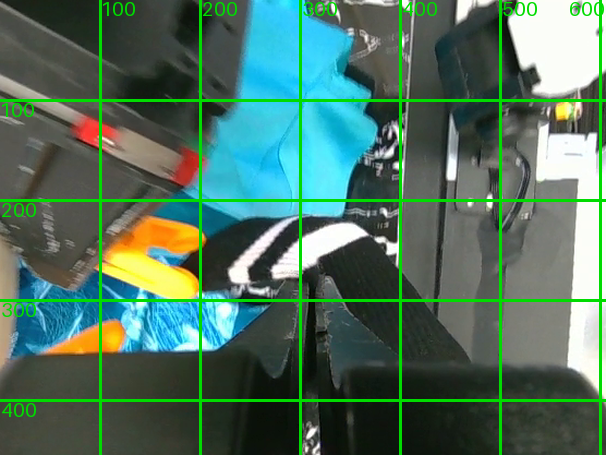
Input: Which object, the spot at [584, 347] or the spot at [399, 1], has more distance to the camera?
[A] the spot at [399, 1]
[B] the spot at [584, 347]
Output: [A]
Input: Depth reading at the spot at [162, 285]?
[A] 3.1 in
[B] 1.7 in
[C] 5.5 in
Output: [C]
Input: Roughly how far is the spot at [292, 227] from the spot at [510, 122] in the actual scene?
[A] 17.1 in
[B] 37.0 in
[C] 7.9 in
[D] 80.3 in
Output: [C]
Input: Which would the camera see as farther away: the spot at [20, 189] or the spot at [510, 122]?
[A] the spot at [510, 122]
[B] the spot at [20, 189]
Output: [A]
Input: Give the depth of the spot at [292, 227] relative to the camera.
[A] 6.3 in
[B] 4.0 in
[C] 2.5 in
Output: [A]
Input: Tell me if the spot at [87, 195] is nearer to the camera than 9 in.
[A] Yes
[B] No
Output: [A]
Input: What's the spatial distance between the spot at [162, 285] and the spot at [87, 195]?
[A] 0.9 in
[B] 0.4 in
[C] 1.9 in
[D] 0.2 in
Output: [C]
